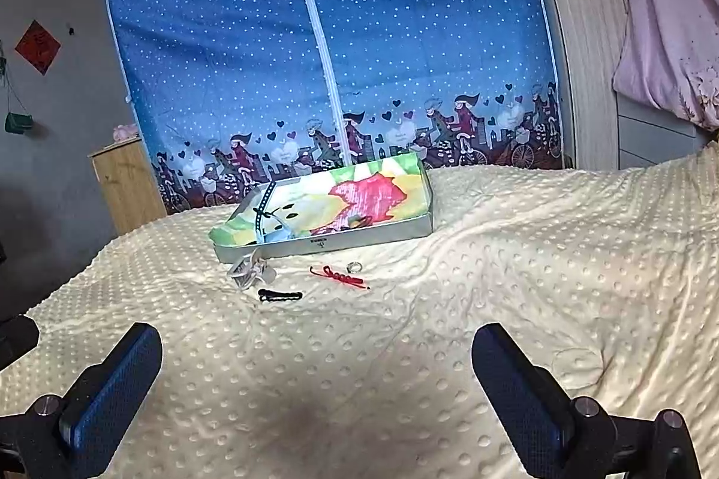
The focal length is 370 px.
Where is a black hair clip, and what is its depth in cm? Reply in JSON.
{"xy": [265, 294], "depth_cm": 46.2}
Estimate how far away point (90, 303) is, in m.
0.53
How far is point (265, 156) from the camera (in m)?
1.24
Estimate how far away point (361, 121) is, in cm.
112.4
